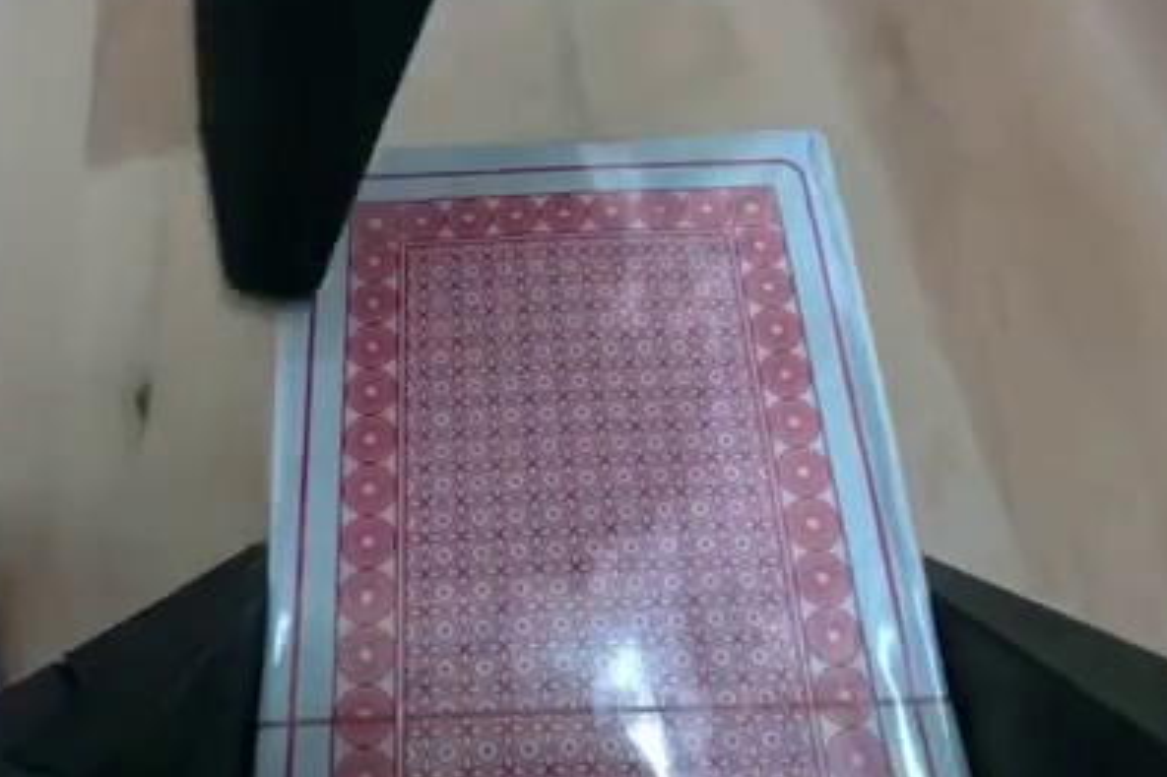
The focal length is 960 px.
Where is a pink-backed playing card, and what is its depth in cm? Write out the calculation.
Position in the image: (586, 539)
Endpoints: (270, 542), (914, 542)
Size in the image = 914 - 270 = 644 px
Real size ≈ 6.4 cm
Depth = focal length * real size / size in the image = 960 * 6.4 / 644 = 9.5 cm
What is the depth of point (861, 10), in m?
0.16
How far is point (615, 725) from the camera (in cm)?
8.6
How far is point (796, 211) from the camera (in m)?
0.11
